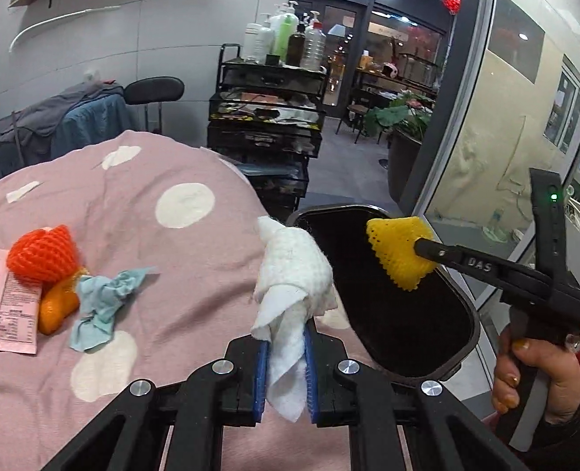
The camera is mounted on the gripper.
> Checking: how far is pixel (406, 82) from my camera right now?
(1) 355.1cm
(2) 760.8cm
1
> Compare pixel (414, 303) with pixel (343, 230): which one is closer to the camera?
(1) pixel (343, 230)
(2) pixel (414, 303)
2
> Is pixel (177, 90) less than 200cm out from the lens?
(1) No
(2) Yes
2
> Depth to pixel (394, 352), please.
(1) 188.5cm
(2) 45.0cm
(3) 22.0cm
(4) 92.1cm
2
